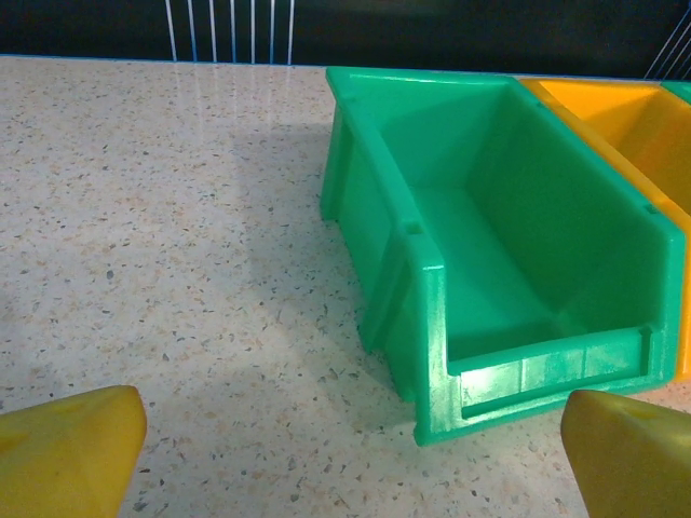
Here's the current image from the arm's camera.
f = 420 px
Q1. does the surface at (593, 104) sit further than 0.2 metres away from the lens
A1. yes

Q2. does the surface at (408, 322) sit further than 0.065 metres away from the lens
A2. yes

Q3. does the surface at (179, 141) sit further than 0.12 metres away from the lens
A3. yes

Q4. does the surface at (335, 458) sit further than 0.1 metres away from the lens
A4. yes

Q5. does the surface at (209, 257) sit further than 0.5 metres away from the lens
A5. no

